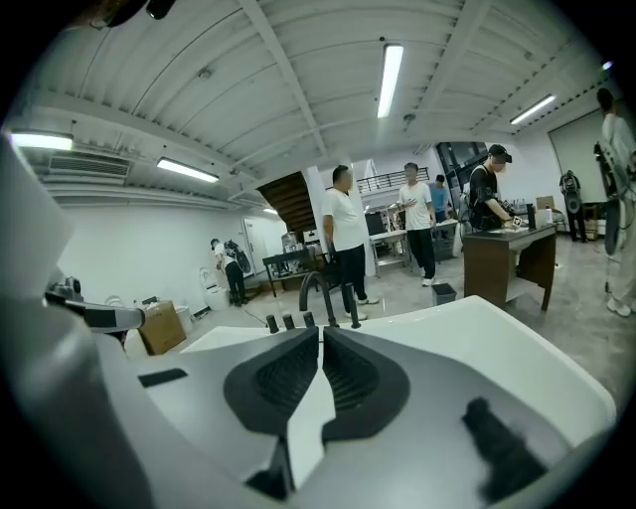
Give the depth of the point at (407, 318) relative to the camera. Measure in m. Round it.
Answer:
0.6
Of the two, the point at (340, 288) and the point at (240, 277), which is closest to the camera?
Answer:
point at (340, 288)
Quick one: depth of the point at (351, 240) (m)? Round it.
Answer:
1.5
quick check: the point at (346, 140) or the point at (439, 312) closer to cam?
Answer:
point at (439, 312)
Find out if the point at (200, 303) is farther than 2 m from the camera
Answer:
Yes.
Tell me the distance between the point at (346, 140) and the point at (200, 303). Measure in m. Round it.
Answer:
5.0
